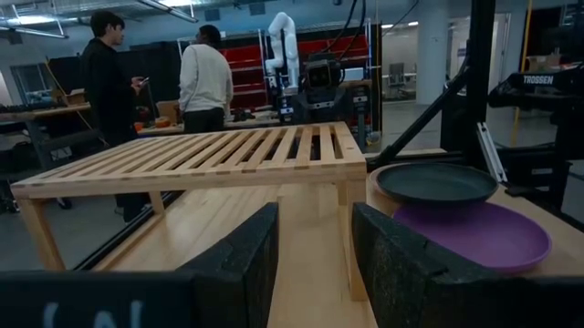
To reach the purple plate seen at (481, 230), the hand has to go right.
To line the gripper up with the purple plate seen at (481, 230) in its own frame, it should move 270 millimeters right and 185 millimeters down.
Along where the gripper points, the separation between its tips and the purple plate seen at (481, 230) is 285 millimeters.
